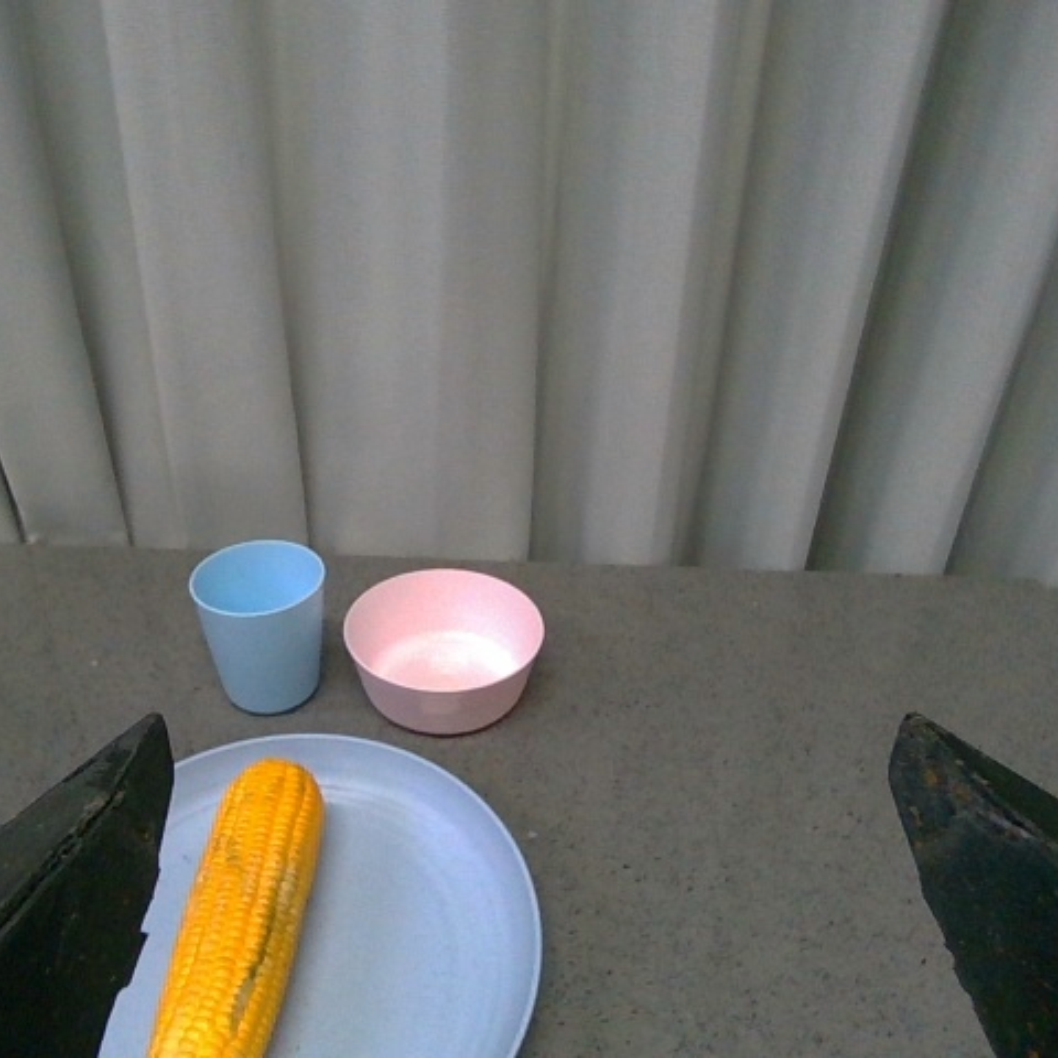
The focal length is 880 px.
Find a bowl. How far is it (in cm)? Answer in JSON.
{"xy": [444, 640], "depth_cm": 58.2}
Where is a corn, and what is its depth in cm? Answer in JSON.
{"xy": [232, 959], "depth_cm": 33.6}
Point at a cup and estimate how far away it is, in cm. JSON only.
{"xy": [256, 594], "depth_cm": 54.9}
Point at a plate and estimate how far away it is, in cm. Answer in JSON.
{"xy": [419, 959], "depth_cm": 38.3}
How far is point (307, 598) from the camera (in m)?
0.493
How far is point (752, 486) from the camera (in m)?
0.659
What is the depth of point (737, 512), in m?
0.677
